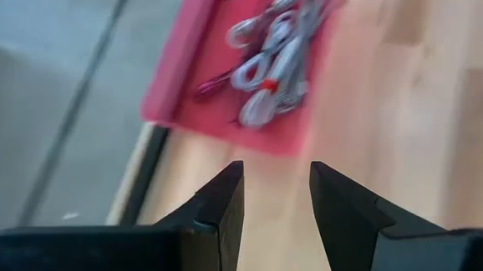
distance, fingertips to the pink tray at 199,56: 30.6 cm.
